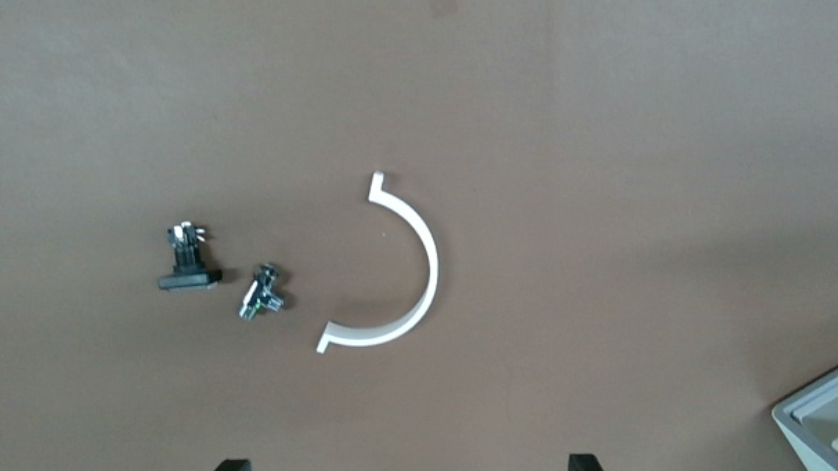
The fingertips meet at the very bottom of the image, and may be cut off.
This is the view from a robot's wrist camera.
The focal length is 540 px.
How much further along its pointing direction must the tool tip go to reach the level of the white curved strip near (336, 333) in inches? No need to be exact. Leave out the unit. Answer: 15
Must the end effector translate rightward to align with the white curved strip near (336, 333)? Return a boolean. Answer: False
